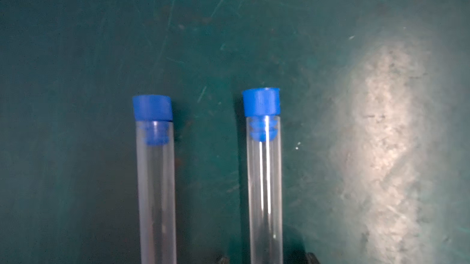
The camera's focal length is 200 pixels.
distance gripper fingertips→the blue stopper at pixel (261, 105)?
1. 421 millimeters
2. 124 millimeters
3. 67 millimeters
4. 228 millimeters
3
